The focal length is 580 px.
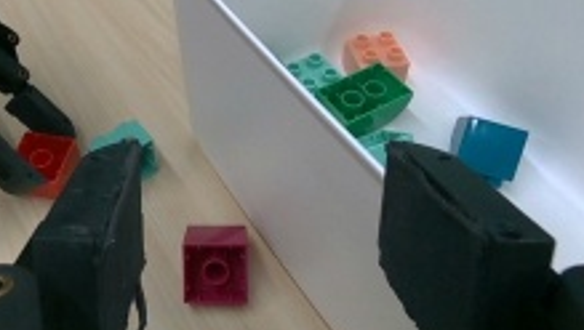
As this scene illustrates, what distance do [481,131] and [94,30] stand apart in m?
0.267

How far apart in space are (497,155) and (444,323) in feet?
0.873

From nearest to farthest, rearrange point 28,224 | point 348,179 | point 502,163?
point 348,179
point 28,224
point 502,163

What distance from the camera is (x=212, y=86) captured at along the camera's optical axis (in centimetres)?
25.9

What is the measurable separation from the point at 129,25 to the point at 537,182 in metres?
0.285

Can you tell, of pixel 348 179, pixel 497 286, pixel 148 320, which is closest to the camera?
pixel 497 286

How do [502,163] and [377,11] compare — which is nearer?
[502,163]

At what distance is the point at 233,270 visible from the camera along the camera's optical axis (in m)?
0.290

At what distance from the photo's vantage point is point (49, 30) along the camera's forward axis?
40.0 cm

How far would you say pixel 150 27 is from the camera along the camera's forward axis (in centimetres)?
40.9

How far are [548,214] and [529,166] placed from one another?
3.2 centimetres

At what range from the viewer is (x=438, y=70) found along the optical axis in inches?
15.06

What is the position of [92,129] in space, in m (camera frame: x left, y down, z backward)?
(0.126, -0.023, -0.351)

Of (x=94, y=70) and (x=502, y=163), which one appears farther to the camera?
(x=94, y=70)

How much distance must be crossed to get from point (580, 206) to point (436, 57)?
11.9 cm

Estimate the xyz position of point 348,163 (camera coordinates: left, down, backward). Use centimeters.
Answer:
(-1.6, -0.1, -17.9)

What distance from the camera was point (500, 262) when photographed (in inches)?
2.86

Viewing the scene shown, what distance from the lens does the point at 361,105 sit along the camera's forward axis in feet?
1.121

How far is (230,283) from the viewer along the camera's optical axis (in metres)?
0.290

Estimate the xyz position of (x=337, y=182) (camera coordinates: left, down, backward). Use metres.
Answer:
(-0.014, 0.006, -0.193)

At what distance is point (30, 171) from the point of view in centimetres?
28.9

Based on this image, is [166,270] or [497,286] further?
[166,270]

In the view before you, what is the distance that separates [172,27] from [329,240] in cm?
24.6
